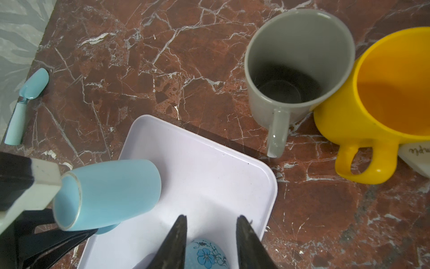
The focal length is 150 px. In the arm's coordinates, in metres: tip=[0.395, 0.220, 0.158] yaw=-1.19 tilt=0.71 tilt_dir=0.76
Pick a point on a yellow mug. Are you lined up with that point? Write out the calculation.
Yellow mug: at (383, 93)
Going straight down, the gripper lands at: (236, 188)
Offset right in the picture ~ 0.180 m
Offset up in the picture ~ 0.110 m
Picture right, in the arm's axes = (cos(yaw), sin(yaw)) = (cos(-1.19), sin(-1.19)) = (0.372, -0.928)
Picture up, in the arm's axes = (-sin(yaw), cos(yaw)) = (0.928, 0.372)
Move = offset right * picture right + offset up * picture up = 0.180 * (0.372, -0.928) + 0.110 * (0.928, 0.372) = (0.169, -0.126) m
Goal = tip + move = (0.395, 0.220) + (0.169, -0.126) = (0.564, 0.094) m
Length of the move = sqrt(0.169**2 + (-0.126)**2) = 0.211 m
Lined up (within 0.02 m)? 0.211 >= 0.02, so no
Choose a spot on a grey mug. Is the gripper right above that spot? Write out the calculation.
Grey mug: at (298, 70)
Going straight down, the gripper lands at: (236, 188)
Offset right in the picture ~ 0.089 m
Offset up in the picture ~ 0.145 m
Picture right, in the arm's axes = (cos(yaw), sin(yaw)) = (cos(-1.19), sin(-1.19)) = (0.372, -0.928)
Picture up, in the arm's axes = (-sin(yaw), cos(yaw)) = (0.928, 0.372)
Move = offset right * picture right + offset up * picture up = 0.089 * (0.372, -0.928) + 0.145 * (0.928, 0.372) = (0.168, -0.029) m
Goal = tip + move = (0.395, 0.220) + (0.168, -0.029) = (0.563, 0.191) m
Length of the move = sqrt(0.168**2 + (-0.029)**2) = 0.170 m
Lined up (within 0.02 m)? 0.170 >= 0.02, so no
